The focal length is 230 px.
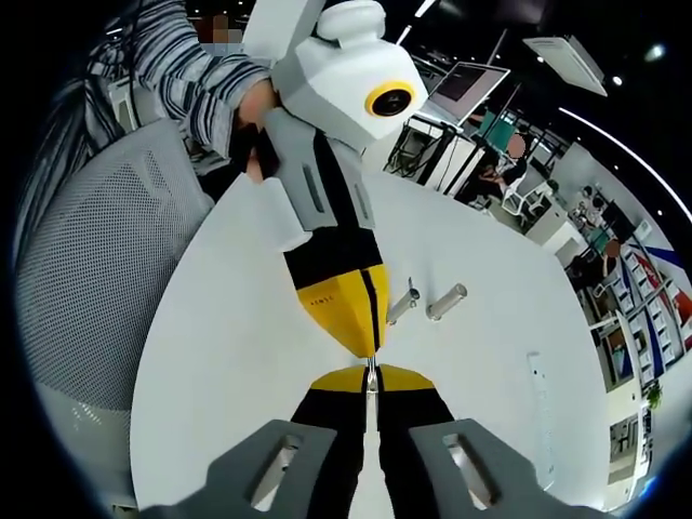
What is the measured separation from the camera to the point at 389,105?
0.10 metres

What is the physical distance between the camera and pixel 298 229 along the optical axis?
0.285 feet

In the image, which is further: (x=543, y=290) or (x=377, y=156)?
(x=377, y=156)

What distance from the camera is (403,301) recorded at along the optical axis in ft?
0.78

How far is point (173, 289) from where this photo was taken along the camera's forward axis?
0.637 ft

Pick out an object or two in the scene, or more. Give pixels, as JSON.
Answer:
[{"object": "thin silver cotter pin", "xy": [370, 378]}]

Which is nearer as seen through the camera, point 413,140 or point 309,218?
point 309,218

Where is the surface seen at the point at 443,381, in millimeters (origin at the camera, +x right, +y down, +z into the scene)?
(104, 144, 245)

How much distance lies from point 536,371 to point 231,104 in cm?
55.2

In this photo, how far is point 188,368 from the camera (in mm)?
157

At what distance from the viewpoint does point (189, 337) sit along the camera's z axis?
0.17m

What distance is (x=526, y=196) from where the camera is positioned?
6.232ft

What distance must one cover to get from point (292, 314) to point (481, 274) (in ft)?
1.19

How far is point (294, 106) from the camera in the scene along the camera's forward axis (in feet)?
0.28

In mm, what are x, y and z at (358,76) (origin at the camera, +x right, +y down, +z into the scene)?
(-1, -86, 78)

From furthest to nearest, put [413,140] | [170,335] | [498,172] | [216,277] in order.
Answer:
[413,140]
[498,172]
[216,277]
[170,335]

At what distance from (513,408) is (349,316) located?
1.129 ft

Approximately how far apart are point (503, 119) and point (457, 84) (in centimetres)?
115.8
